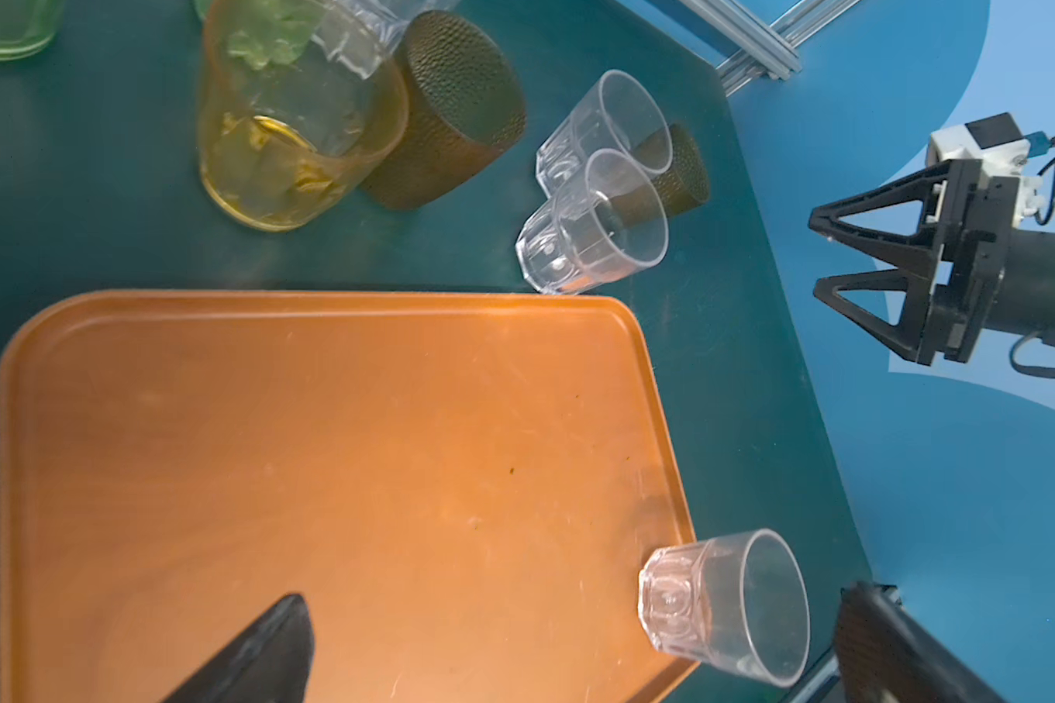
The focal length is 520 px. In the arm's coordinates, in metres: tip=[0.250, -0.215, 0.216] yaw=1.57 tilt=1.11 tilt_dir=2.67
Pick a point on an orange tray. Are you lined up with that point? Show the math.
Orange tray: pixel (405, 456)
Where the gripper would land if it went straight down: (262, 603)
Error right in the picture ~ 0.057 m
Error up in the picture ~ 0.067 m
Picture right, in the arm's axes = (cos(yaw), sin(yaw)) = (cos(1.57), sin(1.57)) = (0.001, 1.000)
Picture up, in the arm's axes = (-sin(yaw), cos(yaw)) = (-1.000, 0.001)
Move = error right * picture right + error up * picture up = 0.057 * (0.001, 1.000) + 0.067 * (-1.000, 0.001) = (-0.067, 0.057) m
New position = tip + move = (0.250, -0.215) + (-0.067, 0.057) = (0.183, -0.158) m
Length of the move = sqrt((-0.067)**2 + 0.057**2) = 0.088 m
Lined up (within 0.02 m)? 0.088 >= 0.02, so no
